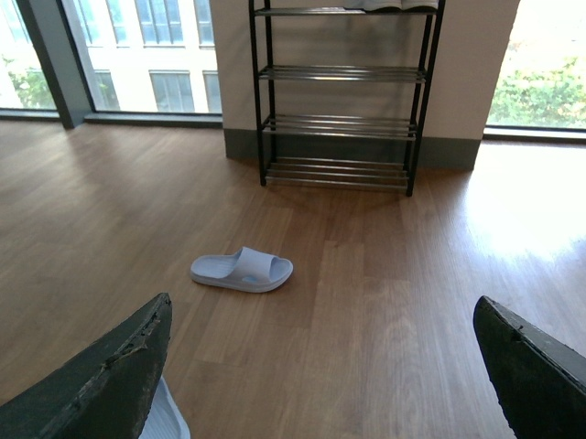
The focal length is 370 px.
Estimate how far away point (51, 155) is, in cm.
149.4
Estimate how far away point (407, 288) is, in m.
0.83
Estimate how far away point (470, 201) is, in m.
1.18
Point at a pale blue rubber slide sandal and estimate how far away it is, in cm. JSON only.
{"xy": [249, 270], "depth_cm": 83.6}
